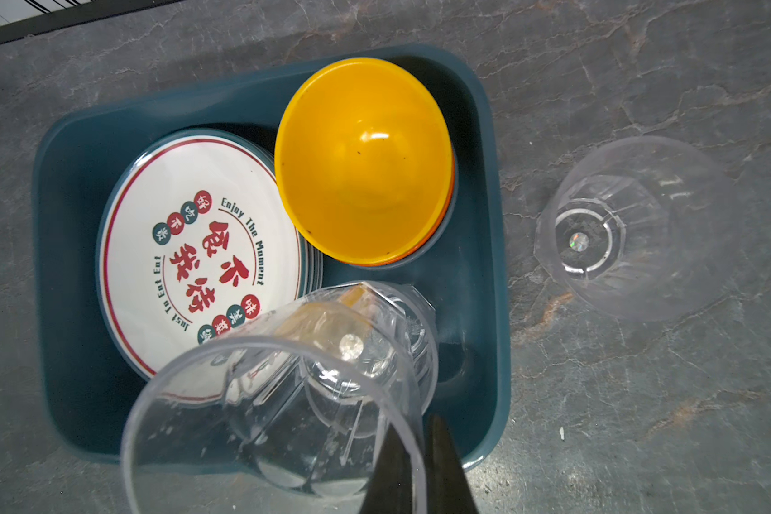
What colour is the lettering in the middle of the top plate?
The large characters in the middle of the plate are red.
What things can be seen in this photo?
Tray, plates, bowls, clear cups, gripper
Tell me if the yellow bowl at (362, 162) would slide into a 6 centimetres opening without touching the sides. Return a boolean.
false
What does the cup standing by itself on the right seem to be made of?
Clear plastic
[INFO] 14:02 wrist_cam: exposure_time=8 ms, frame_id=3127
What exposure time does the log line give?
8 ms
